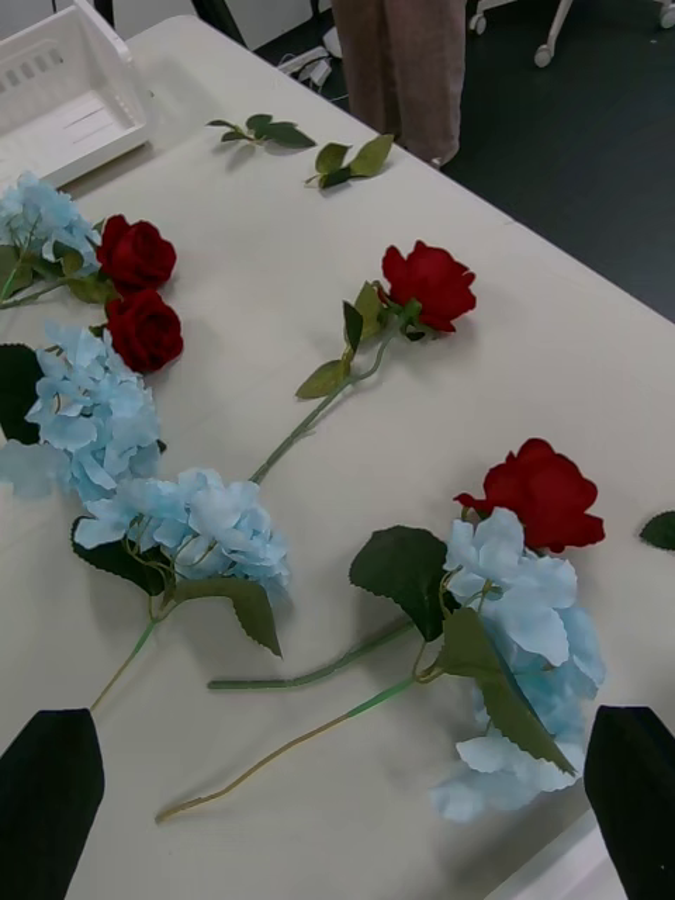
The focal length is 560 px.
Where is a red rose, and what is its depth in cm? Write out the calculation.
Location: (543, 494)
Endpoints: (493, 467), (604, 537)
Span in pixels = √((604 - 493)² + (537 - 467)²) = 131 px
Actual span ≈ 8.3 cm
Depth = focal length · actual span / span in pixels = 560 · 8.3 / 131 = 35.5 cm
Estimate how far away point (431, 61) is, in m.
1.528
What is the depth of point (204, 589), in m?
0.390
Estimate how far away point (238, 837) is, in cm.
35.6
